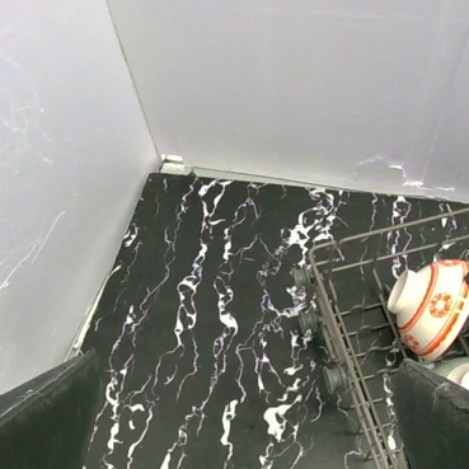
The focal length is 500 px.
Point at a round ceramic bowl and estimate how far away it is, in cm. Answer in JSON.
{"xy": [431, 300], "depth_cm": 49.0}
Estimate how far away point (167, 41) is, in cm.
60.5
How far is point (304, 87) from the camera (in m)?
0.614
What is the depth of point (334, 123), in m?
0.649
